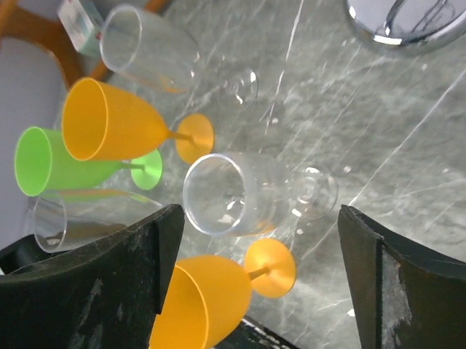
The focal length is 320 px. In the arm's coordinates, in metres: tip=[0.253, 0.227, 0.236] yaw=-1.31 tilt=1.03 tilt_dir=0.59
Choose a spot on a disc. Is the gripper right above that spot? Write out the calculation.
Disc: pixel (268, 254)
Going straight down, the gripper lands at: (367, 204)
Offset right in the picture ≈ -0.124 m
Offset up in the picture ≈ -0.063 m
Picture right, in the arm's axes = (cos(yaw), sin(yaw)) = (cos(-1.31), sin(-1.31)) = (0.258, -0.966)
Picture up, in the arm's axes = (-sin(yaw), cos(yaw)) = (0.966, 0.258)
Move = offset right × picture right + offset up × picture up = -0.124 × (0.258, -0.966) + (-0.063) × (0.966, 0.258) = (-0.093, 0.104) m
New position = tip + move = (0.253, 0.227) + (-0.093, 0.104) = (0.160, 0.331) m
Distance to move = √((-0.093)² + 0.104²) = 0.140 m
Lined up (within 0.02 m)? 0.140 ≥ 0.02, so no
